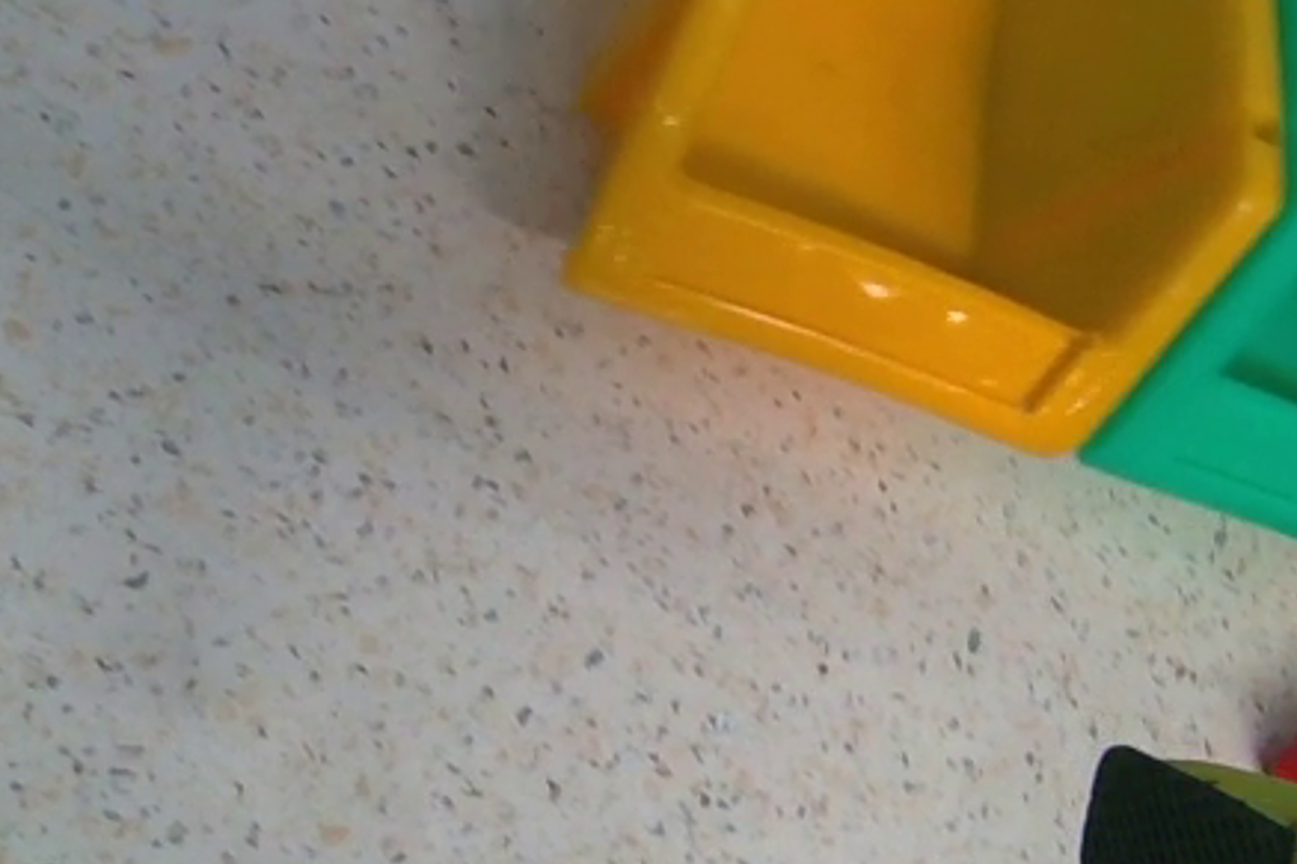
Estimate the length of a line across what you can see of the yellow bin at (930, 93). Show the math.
Actual span ≈ 13.7 cm
Opposite edges: (598, 65), (1277, 65)
Span in pixels = 1277 - 598 = 679 px
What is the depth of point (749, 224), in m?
0.22
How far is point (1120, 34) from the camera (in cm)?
26.5
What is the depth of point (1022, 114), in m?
0.29
